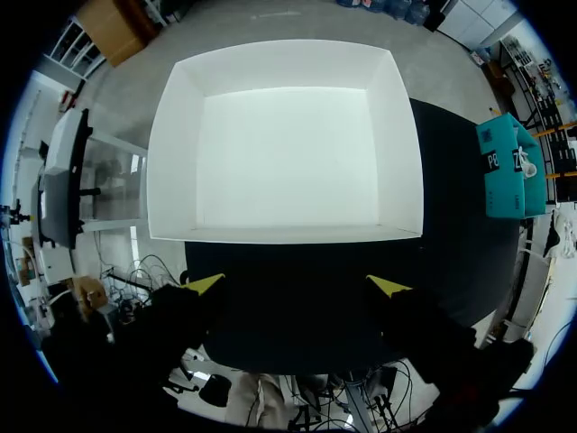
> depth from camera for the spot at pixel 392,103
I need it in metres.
0.244
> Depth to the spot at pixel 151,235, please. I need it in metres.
0.210
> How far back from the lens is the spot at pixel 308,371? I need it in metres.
0.360
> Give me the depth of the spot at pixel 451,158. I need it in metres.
0.343
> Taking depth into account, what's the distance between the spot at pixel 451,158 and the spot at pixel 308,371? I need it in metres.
0.655
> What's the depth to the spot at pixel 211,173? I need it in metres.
0.353
